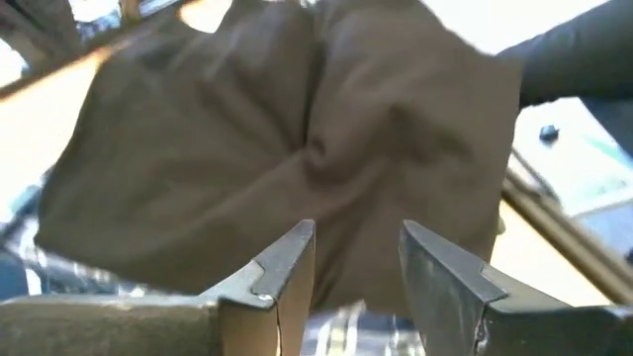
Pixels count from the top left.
<question>camera to the surface at (413, 244) distance pls
Use cm. Roughly is fine. Spell it out.</question>
<answer>Nine centimetres</answer>
<question>Please estimate how far the surface at (309, 264) lies from the surface at (80, 73). Use cm. Roughly is fine. Spell it out.</question>
<answer>Fifty-two centimetres</answer>
<question>distance camera the surface at (62, 92)
Use cm. Roughly is fine. Spell it out.</question>
<answer>Forty-three centimetres</answer>
<question>Need the closer of the surface at (80, 73) and the surface at (569, 264) to the camera.</question>
<answer>The surface at (569, 264)</answer>
<question>Do you think the surface at (555, 282) or the surface at (309, 264) is closer to the camera?</question>
<answer>The surface at (309, 264)</answer>
<question>Determine the distance from the surface at (499, 239) to the surface at (413, 244). Use cm. Roughly is fine. Spell it out.</question>
<answer>Nineteen centimetres</answer>
